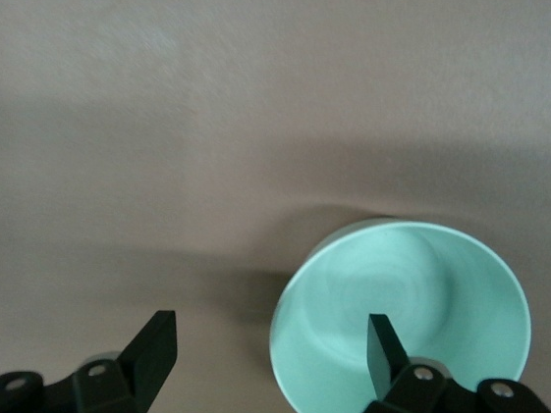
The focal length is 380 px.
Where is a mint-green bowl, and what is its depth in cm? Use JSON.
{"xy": [453, 299], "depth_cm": 21.2}
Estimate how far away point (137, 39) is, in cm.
18.8
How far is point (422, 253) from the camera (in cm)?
20.9
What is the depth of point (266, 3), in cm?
18.4
